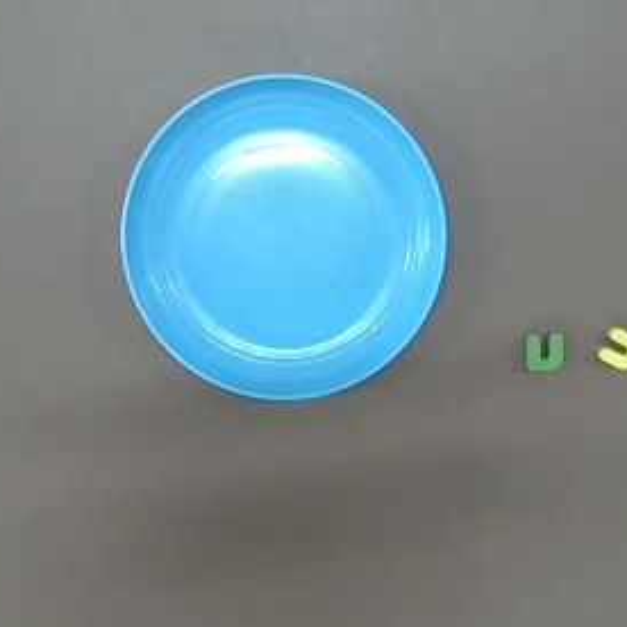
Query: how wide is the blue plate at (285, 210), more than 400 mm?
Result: No
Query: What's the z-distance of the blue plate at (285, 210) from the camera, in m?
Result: 0.550
